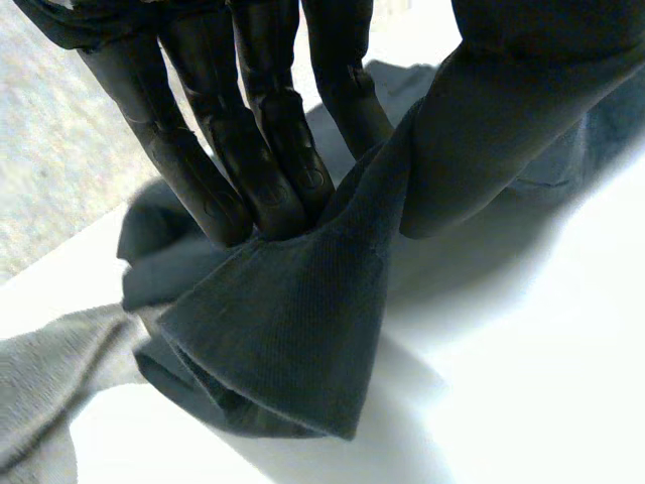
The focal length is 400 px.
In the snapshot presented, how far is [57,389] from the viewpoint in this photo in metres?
0.279

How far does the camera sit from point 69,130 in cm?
56.5

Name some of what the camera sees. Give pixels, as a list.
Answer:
- dark cloth [293,334]

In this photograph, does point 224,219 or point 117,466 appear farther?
point 117,466

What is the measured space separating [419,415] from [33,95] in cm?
62.3

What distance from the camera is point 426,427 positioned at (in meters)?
0.176

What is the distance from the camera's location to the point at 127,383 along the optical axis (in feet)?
0.917

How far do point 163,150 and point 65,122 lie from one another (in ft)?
1.836

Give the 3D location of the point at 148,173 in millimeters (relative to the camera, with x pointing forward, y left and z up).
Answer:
(641, 285, 116)

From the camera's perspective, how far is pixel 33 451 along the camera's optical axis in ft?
0.863

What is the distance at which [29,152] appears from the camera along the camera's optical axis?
1.800 ft

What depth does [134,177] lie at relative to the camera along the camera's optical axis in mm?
633

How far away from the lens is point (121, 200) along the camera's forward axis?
633mm

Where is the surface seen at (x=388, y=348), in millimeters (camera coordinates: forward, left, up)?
(210, -34, -55)

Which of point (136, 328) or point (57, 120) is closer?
point (136, 328)

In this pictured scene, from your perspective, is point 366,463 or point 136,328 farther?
point 136,328

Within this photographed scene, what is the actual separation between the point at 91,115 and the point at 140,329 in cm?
43.2

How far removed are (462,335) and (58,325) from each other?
0.284 metres
